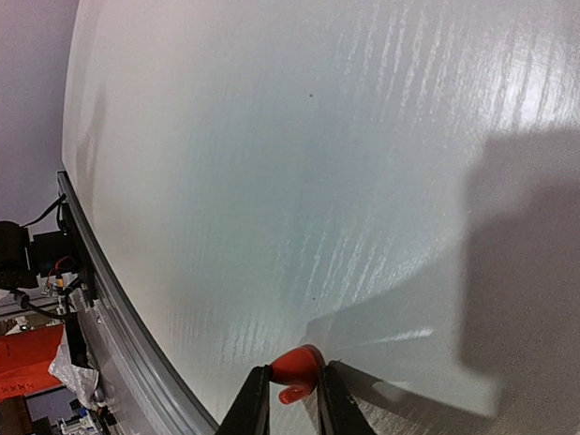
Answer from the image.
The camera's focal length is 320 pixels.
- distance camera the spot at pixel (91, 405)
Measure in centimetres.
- approx. 54 cm
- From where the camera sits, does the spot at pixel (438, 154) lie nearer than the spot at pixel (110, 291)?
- yes
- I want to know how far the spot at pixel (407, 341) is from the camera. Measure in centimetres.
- approx. 8 cm
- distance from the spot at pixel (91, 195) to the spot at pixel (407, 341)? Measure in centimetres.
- approx. 33 cm
